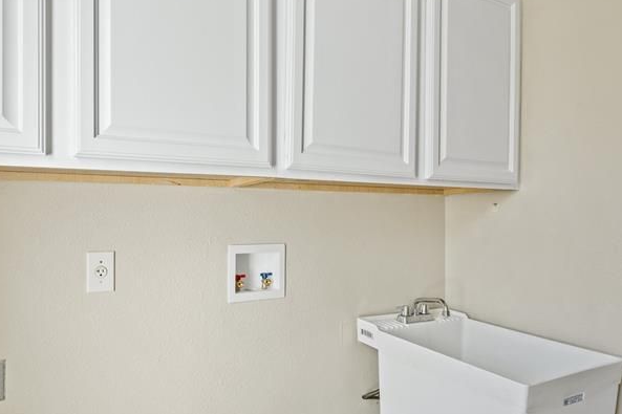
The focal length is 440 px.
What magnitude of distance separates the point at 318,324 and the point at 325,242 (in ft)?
0.98

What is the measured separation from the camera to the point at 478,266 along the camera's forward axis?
191 cm

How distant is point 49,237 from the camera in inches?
42.4

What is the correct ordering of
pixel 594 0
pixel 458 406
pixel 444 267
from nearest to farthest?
pixel 458 406, pixel 594 0, pixel 444 267

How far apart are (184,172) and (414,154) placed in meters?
0.76

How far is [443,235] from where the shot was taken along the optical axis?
2024mm

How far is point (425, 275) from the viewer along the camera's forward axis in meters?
1.96

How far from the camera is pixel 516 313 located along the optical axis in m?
1.78

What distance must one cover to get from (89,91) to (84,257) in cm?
51

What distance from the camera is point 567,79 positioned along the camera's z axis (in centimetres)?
166

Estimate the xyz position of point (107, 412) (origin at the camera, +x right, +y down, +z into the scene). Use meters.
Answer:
(-0.59, 0.60, 1.17)

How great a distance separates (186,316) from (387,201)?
925 millimetres

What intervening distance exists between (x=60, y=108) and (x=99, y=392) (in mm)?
808

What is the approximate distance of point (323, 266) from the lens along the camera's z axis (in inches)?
64.9

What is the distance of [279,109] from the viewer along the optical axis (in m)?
1.15

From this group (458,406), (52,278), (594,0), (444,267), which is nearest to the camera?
(52,278)

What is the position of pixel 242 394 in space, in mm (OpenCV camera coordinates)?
(-235, 629, 1435)

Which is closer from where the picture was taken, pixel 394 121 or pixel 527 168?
pixel 394 121

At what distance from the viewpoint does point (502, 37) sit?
5.62 ft

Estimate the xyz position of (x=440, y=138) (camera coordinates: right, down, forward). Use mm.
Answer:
(387, -212, 1521)

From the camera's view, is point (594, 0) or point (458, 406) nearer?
point (458, 406)

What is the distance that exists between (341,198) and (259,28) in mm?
759
